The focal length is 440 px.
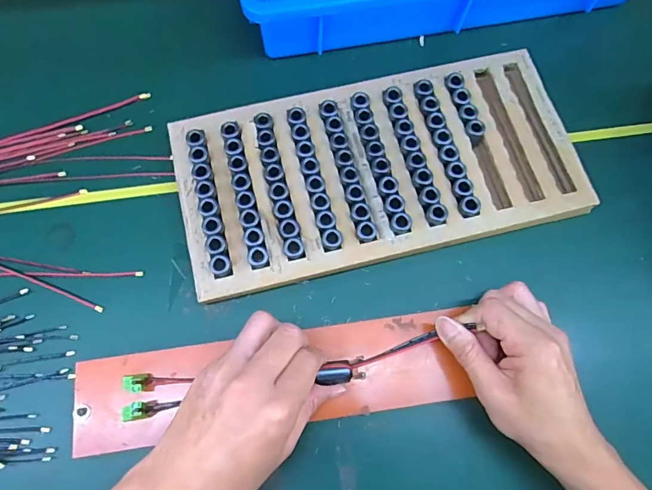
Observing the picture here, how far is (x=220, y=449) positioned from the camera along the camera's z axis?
0.271 m

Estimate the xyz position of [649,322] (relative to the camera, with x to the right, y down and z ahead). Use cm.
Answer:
(28.2, 6.8, 38.2)

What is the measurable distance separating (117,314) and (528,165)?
1.284 ft

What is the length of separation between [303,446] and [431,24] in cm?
42.1

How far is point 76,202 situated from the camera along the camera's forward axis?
0.411 metres

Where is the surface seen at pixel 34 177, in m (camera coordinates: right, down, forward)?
(-0.278, -0.065, 0.419)

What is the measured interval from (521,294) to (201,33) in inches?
16.45

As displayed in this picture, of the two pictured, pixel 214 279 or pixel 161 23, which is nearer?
pixel 214 279

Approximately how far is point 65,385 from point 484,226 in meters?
0.376

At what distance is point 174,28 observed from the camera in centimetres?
48.5

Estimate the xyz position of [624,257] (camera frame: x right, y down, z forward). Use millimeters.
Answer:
(272, 11, 399)

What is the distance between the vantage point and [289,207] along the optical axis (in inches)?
14.89

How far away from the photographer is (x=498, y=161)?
401mm

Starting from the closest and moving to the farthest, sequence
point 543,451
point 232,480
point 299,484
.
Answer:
point 232,480, point 543,451, point 299,484

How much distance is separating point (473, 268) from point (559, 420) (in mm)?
141

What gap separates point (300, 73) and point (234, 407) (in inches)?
13.59

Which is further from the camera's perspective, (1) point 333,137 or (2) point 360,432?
(1) point 333,137

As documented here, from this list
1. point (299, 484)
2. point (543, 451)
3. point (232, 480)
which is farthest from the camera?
point (299, 484)

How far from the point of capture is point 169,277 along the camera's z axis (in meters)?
0.391

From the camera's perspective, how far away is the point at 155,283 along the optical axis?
38.9cm

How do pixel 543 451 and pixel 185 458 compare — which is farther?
pixel 543 451

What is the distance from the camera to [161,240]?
402 mm

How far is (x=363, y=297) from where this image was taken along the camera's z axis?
38.7cm
